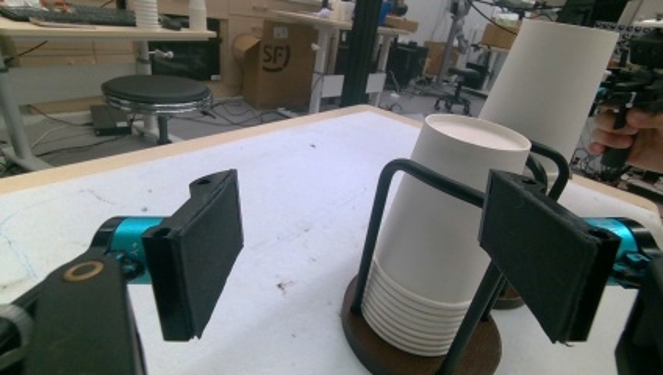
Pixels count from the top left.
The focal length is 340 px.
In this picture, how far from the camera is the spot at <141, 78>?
1103 millimeters

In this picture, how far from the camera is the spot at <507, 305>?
258 millimeters

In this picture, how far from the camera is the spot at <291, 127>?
562 millimeters

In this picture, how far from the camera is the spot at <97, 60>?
1686 millimeters

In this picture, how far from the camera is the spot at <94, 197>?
311 millimeters

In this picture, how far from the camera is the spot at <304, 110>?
2670 millimeters

